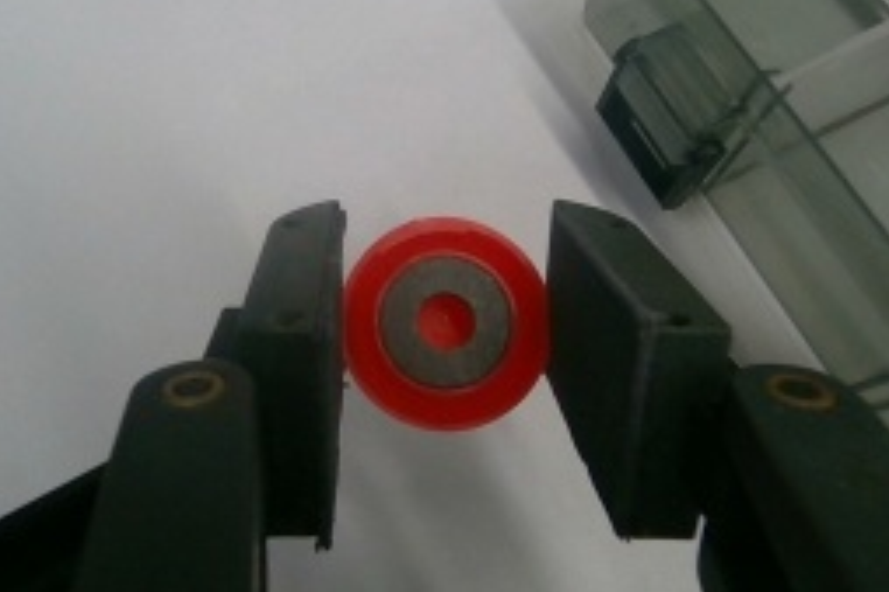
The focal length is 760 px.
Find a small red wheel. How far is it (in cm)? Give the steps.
Location: (446, 296)
Opposite edges: (446, 218), (446, 429)
Apparent size = 429 − 218 = 211 px
Physical size ≈ 2.4 cm
Depth = focal length × physical size / apparent size = 760 × 2.4 / 211 = 8.6 cm
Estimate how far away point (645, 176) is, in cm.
15.1
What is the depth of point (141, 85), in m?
0.177
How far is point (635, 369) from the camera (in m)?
0.071
